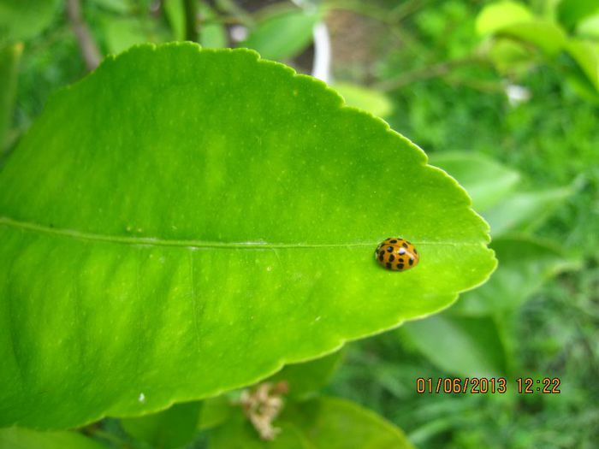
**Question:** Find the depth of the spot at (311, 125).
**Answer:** 12.0 cm

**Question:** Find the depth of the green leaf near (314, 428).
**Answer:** 17.5 cm

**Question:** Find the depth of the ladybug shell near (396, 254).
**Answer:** 11.8 cm

